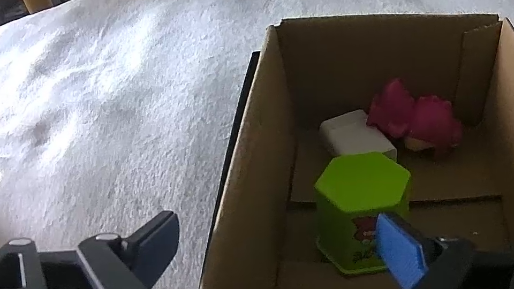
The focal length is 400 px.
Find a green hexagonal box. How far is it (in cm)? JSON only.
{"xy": [358, 187], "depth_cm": 18.5}
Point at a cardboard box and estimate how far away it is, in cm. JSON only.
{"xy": [511, 184], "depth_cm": 19.6}
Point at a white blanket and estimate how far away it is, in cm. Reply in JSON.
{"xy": [67, 124], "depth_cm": 36.9}
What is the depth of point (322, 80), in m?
0.252
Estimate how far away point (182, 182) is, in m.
0.279
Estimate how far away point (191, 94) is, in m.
0.359
